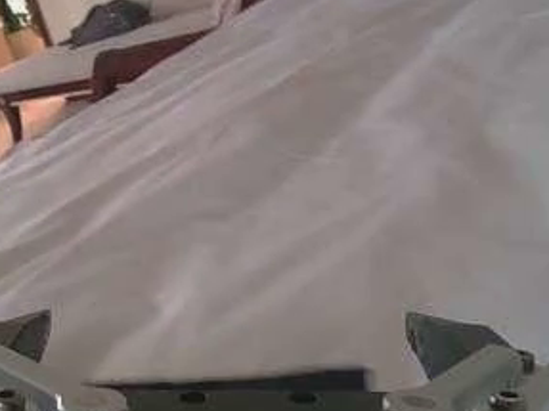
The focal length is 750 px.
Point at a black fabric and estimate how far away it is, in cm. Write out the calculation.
Pixel: (115, 16)
Edges: (72, 31), (146, 7)
Size in pixels = √((146 − 72)² + (31 − 7)²) = 78 px
Physical size ≈ 42.8 cm
Distance from the camera = focal length × physical size / size in pixels = 750 × 42.8 / 78 = 411.5 cm
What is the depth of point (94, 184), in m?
0.626
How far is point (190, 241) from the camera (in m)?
0.461
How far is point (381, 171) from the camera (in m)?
0.470
